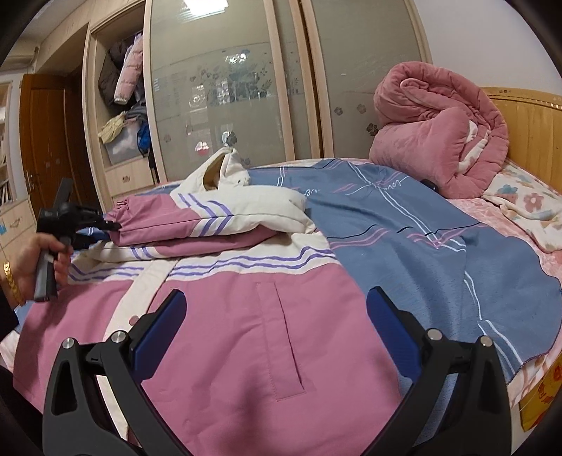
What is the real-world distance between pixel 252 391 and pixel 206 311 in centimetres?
10.1

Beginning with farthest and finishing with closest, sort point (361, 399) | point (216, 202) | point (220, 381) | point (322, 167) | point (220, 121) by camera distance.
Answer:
1. point (220, 121)
2. point (322, 167)
3. point (216, 202)
4. point (220, 381)
5. point (361, 399)

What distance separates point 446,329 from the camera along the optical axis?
0.461 feet

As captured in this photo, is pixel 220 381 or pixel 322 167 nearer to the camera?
pixel 220 381

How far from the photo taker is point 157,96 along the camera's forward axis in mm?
945

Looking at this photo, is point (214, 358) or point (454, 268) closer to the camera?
point (214, 358)

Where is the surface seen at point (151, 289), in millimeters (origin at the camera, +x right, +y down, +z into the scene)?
(-170, 82, 246)

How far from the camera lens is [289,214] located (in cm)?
33.0

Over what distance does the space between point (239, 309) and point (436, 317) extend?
0.205 metres

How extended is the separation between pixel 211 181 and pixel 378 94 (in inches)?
30.28

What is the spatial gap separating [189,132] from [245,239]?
1027 millimetres

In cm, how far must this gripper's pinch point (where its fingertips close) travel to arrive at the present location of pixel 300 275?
12.5

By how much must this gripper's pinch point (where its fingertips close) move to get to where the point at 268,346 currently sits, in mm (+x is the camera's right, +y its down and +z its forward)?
(-9, 64, 36)

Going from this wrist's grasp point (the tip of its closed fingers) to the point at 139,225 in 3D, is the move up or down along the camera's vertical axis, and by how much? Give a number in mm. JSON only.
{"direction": "up", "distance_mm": 44}

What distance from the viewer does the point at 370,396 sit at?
0.364ft

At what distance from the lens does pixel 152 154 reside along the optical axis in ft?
3.721

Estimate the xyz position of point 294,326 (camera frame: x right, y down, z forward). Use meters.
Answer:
(0.015, 0.089, 0.184)

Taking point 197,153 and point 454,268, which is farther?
point 197,153

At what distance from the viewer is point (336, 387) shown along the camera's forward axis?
0.408 ft

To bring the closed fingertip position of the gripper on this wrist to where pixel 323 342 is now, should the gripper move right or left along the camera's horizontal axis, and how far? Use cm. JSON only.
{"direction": "right", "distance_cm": 3.8}

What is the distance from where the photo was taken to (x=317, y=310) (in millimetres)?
198

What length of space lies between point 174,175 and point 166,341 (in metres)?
1.279

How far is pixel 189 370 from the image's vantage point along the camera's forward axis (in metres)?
0.148

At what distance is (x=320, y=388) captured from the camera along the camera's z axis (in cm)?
12.6

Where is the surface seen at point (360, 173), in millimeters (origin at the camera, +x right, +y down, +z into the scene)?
(313, -210, 760)

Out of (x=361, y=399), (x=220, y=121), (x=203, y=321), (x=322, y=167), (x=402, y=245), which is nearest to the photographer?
(x=361, y=399)

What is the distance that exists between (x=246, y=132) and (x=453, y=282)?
1.145 metres
